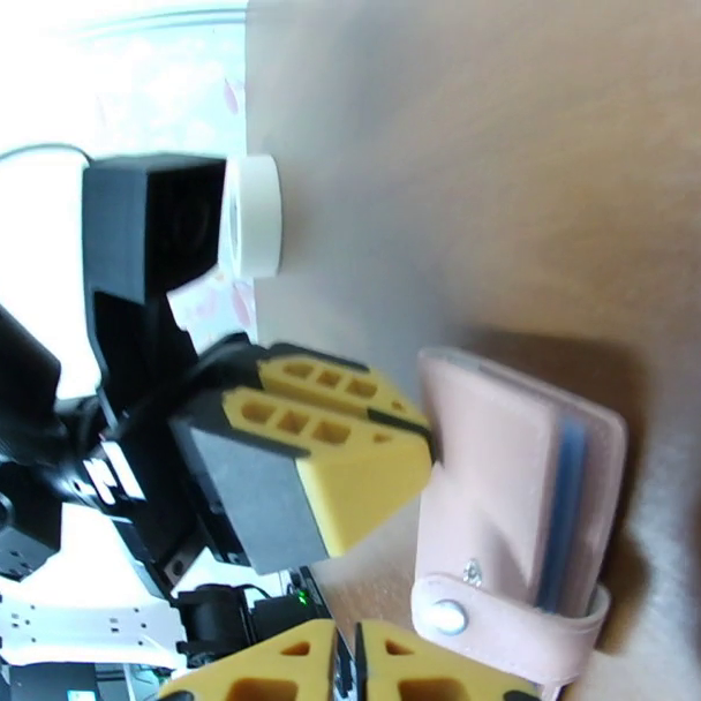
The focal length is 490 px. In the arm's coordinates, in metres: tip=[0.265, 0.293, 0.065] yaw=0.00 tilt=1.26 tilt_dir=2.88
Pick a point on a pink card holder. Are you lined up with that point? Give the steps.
Pink card holder: at (488, 514)
Going straight down, the gripper lands at: (501, 590)
Error right in the image ≈ -0.020 m
Error up in the image ≈ 0.008 m
Image right, in the arm's axes = (cos(yaw), sin(yaw)) = (cos(0.00), sin(0.00)) = (1.000, 0.000)
Image up, in the arm's axes = (-sin(yaw), cos(yaw)) = (0.000, 1.000)
Move = error right · image right + error up · image up = -0.020 · (1.000, 0.000) + 0.008 · (0.000, 1.000) = (-0.020, 0.008) m
Target = tip + move = (0.265, 0.293) + (-0.020, 0.008) = (0.245, 0.301) m
Length of the move = √((-0.020)² + 0.008²) = 0.022 m
Lined up (within 0.02 m)? 0.022 ≥ 0.02, so no
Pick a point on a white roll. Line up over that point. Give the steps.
White roll: at (250, 208)
Going straight down, the gripper lands at: (501, 590)
Error right in the image ≈ -0.334 m
Error up in the image ≈ 0.126 m
Image right, in the arm's axes = (cos(yaw), sin(yaw)) = (cos(0.00), sin(0.00)) = (1.000, 0.000)
Image up, in the arm's axes = (-sin(yaw), cos(yaw)) = (0.000, 1.000)
Move = error right · image right + error up · image up = -0.334 · (1.000, 0.000) + 0.126 · (0.000, 1.000) = (-0.334, 0.126) m
Target = tip + move = (0.265, 0.293) + (-0.334, 0.126) = (-0.069, 0.419) m
Length of the move = √((-0.334)² + 0.126²) = 0.357 m
Lined up already (within 0.02 m)? 0.357 ≥ 0.02, so no
